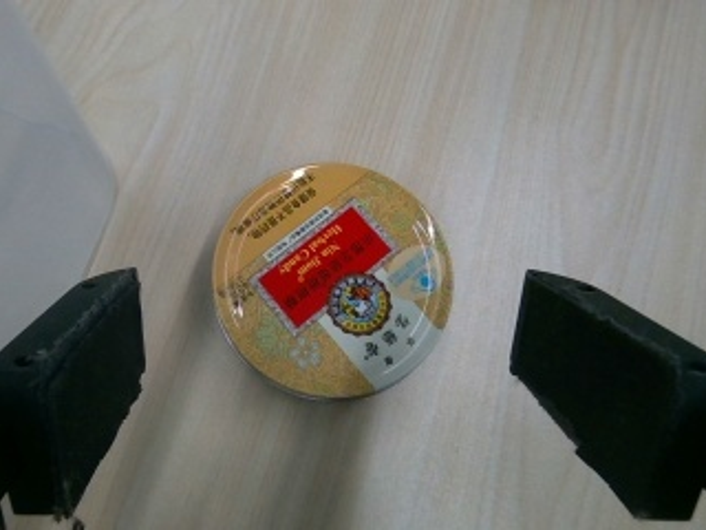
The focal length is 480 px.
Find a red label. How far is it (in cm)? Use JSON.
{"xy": [332, 279], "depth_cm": 13.9}
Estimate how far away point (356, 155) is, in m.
0.176
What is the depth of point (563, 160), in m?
0.178
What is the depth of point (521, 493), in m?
0.148
